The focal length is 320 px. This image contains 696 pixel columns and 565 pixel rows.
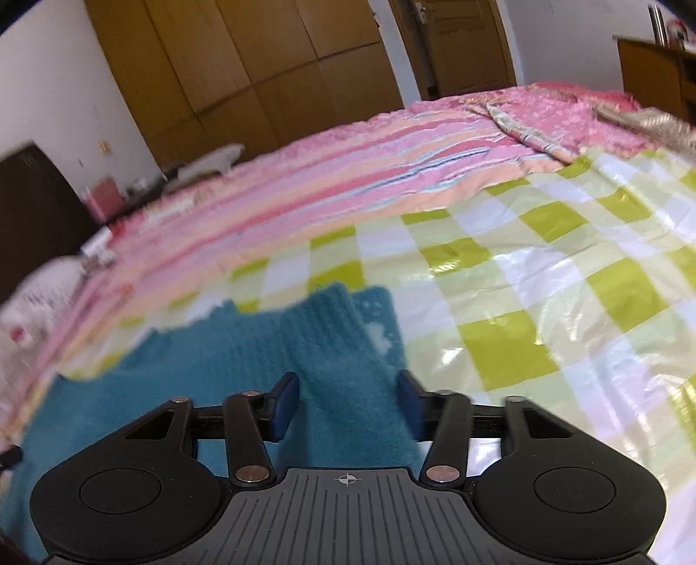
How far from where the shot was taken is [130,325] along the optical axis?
418 mm

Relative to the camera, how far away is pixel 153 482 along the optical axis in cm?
4.8

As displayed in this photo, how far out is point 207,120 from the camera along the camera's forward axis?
1691mm

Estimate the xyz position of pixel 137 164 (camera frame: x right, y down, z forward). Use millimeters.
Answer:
(-1348, -874, 1629)

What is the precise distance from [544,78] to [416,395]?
2802 mm

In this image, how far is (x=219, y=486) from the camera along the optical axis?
0.166ft

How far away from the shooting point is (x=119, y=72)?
52.22 inches

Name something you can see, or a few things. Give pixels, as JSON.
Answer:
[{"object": "sweater", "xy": [260, 360]}]

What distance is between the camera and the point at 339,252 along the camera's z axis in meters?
0.34

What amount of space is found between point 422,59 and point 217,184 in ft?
6.77

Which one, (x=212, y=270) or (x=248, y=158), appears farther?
(x=248, y=158)

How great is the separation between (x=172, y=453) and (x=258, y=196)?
64.6 cm

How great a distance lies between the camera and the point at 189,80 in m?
1.50

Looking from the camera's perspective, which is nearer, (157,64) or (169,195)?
(169,195)

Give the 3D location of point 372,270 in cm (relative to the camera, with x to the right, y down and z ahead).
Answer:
(2.2, -2.7, 29.3)

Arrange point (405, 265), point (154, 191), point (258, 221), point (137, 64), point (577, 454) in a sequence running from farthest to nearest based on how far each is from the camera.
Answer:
point (137, 64) → point (154, 191) → point (258, 221) → point (405, 265) → point (577, 454)

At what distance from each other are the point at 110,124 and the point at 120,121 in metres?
0.12

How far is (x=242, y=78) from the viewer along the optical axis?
1555 millimetres
